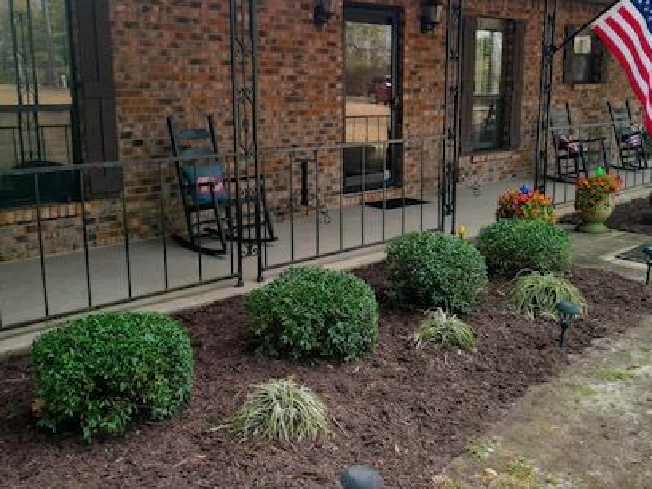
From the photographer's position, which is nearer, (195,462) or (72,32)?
(195,462)

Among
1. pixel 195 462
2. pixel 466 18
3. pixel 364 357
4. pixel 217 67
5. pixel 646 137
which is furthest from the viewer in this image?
pixel 646 137

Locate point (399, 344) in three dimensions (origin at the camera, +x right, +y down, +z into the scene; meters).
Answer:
(0.39, 0.54, 3.80)

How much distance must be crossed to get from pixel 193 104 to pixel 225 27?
745 millimetres

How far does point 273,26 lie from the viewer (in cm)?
647

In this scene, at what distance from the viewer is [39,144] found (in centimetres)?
521

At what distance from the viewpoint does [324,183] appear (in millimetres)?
7146

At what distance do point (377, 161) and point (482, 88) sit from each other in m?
2.11

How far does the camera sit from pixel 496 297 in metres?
4.61

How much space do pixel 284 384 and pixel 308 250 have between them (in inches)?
98.9

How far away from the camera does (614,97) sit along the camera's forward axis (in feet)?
35.2

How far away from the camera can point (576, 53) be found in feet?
33.1

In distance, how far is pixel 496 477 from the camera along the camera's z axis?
267 centimetres

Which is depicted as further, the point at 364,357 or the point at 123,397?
the point at 364,357

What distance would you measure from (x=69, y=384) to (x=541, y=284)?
2.96 metres

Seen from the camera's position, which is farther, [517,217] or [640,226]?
[640,226]

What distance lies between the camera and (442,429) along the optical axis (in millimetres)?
3030

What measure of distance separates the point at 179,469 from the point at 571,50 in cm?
888

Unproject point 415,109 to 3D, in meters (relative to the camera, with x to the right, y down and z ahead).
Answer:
(1.00, -1.51, 7.82)

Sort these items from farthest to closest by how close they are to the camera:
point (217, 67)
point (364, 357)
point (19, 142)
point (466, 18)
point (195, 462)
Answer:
point (466, 18)
point (217, 67)
point (19, 142)
point (364, 357)
point (195, 462)

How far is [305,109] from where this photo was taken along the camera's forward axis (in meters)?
6.82

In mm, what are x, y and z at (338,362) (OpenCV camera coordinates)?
(64, 587, 3537)

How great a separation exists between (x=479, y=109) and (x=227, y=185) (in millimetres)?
4579
